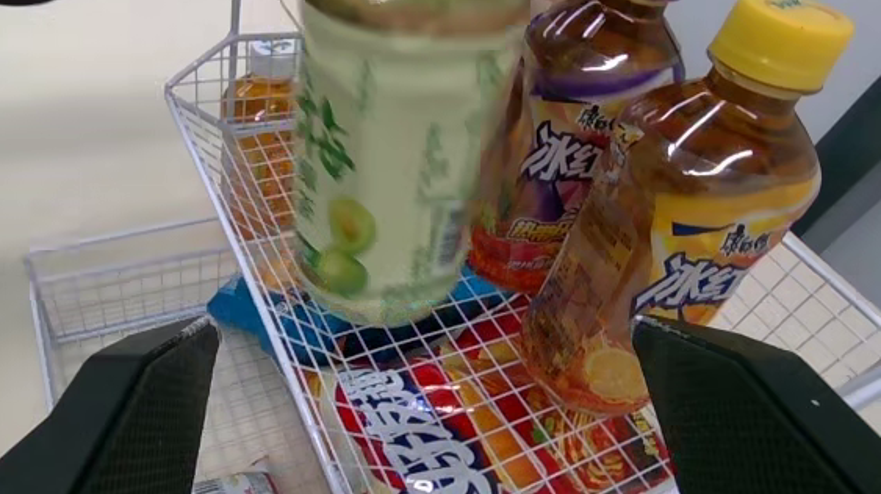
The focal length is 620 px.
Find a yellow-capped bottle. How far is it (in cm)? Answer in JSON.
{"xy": [694, 211], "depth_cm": 19.3}
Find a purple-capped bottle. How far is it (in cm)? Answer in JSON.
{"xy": [593, 133], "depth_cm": 23.9}
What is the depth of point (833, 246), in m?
0.773
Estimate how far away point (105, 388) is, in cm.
7.0
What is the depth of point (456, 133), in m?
0.178
